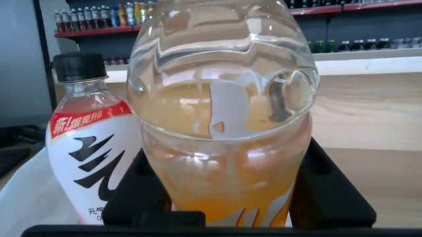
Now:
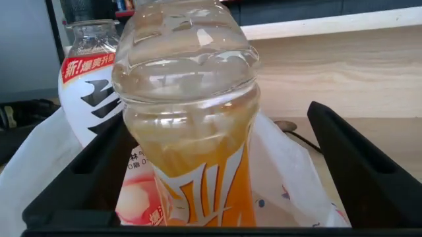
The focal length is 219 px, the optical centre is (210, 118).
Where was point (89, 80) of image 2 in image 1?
[77, 137]
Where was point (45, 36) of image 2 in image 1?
[36, 64]
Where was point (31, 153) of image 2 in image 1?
[13, 196]
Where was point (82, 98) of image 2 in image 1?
[69, 153]
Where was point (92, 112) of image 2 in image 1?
[79, 167]
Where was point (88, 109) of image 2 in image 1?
[75, 164]
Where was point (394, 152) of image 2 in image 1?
[370, 186]
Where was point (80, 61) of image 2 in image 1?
[69, 118]
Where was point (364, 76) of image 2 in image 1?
[343, 109]
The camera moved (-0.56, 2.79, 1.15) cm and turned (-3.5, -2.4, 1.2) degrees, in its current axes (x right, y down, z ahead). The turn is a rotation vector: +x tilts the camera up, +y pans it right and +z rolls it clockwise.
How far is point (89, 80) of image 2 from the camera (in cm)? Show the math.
Same point in image 1: (77, 137)
Lens distortion: small
Without the rotation = (77, 137) rotated by (3.5, 2.4, -1.2) degrees = (90, 126)
Parallax in y = 126 − 80 = 46 px
Pixels from centre = 126 − 118 = 8 px
Depth = (focal length × move down − pixels from centre × move ahead) ÷ parallax = (219 × 2.79 − 8 × 1.15) ÷ 46 = (611.01 − 9.2) ÷ 46 = 601.81 ÷ 46 = 13.1 cm
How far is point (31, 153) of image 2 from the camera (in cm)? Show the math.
Same point in image 1: (13, 196)
Lens distortion: small
Without the rotation = (13, 196) rotated by (3.5, 2.4, -1.2) degrees = (34, 183)
Parallax in y = 183 − 153 = 30 px
Pixels from centre = 183 − 118 = 65 px
Depth = (focal length × move down − pixels from centre × move ahead) ÷ parallax = (219 × 2.79 − 65 × 1.15) ÷ 30 = (611.01 − 74.75) ÷ 30 = 536.26 ÷ 30 = 17.9 cm
